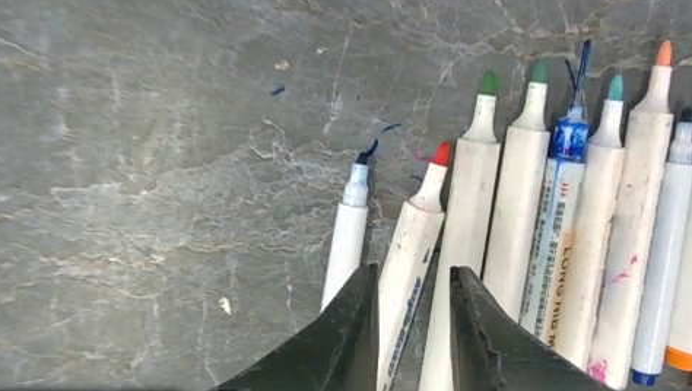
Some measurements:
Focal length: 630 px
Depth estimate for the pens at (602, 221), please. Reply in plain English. From the look of it, the pens at (602, 221) are 17.8 cm from the camera.
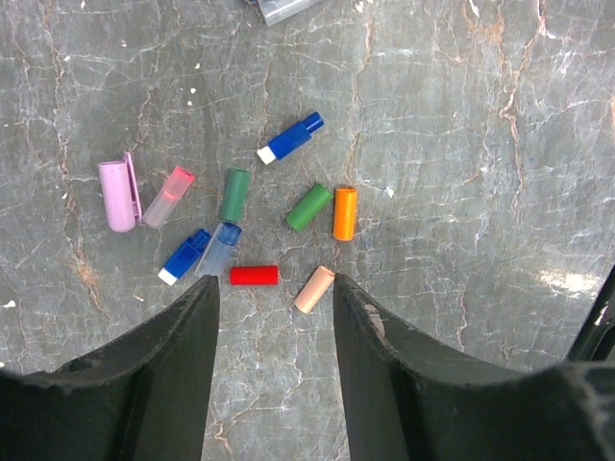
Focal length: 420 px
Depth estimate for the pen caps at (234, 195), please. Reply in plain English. From the look of it, the pen caps at (234, 195) are 24.3 cm from the camera.
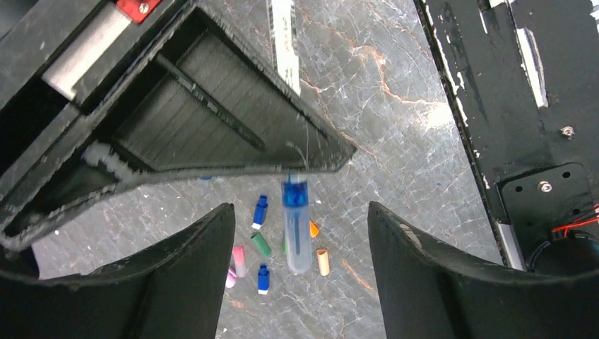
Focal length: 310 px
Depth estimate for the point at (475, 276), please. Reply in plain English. From the look of it, the point at (475, 276) is 6.3 cm from the camera.
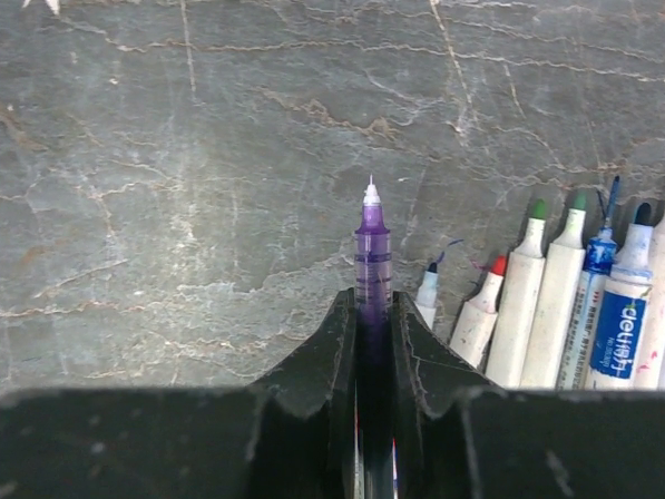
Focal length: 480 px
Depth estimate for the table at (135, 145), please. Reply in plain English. From the look of it, the table at (135, 145) is 17.3 cm from the camera.
